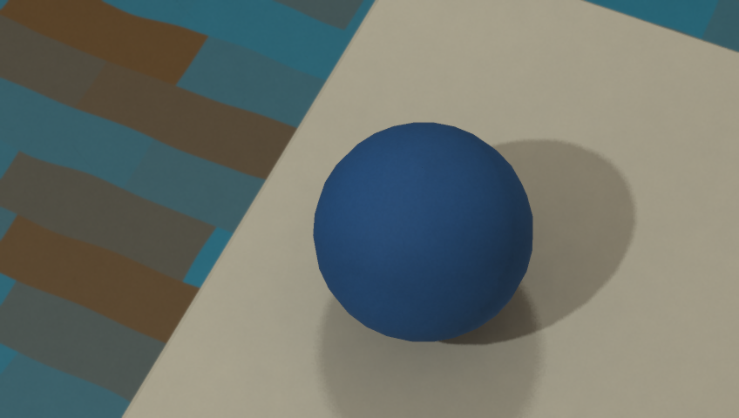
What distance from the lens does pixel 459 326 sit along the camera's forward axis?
52.1 cm

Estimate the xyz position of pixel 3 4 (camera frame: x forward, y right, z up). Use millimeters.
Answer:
(1685, -348, 195)

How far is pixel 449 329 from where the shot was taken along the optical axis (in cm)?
52.1

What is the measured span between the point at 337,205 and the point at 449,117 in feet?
0.31

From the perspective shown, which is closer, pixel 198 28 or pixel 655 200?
pixel 655 200

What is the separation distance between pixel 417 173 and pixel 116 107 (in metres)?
1.13

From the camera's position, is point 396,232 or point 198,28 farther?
point 198,28

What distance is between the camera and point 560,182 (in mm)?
583

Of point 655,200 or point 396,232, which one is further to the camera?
point 655,200

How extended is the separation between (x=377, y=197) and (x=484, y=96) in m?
0.11

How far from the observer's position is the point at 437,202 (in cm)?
50.5

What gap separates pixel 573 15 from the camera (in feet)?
2.03

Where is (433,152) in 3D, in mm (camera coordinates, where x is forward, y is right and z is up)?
(513, 19, 16)

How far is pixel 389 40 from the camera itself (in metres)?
0.62

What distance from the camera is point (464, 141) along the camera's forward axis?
52.2 cm

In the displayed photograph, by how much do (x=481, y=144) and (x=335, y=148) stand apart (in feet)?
0.27

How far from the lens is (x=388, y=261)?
50.6 cm

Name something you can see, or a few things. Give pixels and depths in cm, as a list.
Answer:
- ball [423,232]: 50.3 cm
